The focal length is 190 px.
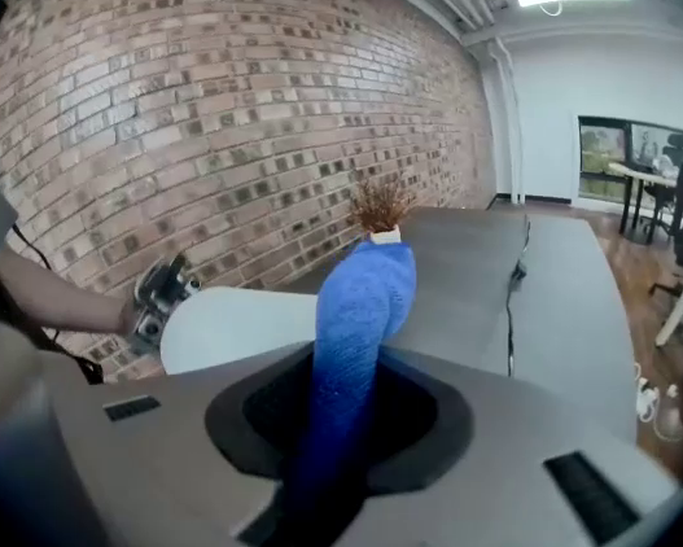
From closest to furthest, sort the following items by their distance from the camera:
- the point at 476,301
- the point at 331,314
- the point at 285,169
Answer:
the point at 331,314
the point at 476,301
the point at 285,169

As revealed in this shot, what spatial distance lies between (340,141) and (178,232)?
2.268 ft

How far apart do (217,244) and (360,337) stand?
614mm

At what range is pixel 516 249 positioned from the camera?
1.468 ft

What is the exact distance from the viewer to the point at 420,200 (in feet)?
3.854

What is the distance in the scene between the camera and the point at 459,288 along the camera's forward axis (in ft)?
1.343

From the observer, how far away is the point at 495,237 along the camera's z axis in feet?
1.720

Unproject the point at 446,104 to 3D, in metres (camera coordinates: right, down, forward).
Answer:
(0.904, -1.383, 1.157)

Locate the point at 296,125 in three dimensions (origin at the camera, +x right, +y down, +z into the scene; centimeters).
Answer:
(-16.3, -53.0, 57.0)

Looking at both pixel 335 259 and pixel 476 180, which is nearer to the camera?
pixel 335 259

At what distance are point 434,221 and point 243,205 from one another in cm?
73.8

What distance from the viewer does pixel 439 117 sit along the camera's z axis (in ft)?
3.688

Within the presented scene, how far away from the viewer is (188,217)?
466 mm

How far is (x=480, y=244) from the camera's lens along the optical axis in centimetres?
52.4

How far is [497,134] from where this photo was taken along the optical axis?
2.074m

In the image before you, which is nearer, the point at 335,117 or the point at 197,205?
the point at 197,205

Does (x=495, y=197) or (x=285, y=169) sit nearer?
(x=285, y=169)

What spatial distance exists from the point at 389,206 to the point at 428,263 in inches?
7.55

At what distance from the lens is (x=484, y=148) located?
1.919 m

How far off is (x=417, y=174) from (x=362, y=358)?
50.76 inches

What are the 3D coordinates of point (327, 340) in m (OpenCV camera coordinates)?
(-0.007, 0.033, 0.096)

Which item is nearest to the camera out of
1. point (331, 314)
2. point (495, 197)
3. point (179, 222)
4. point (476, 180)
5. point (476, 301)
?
point (331, 314)

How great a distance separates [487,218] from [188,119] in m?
1.091
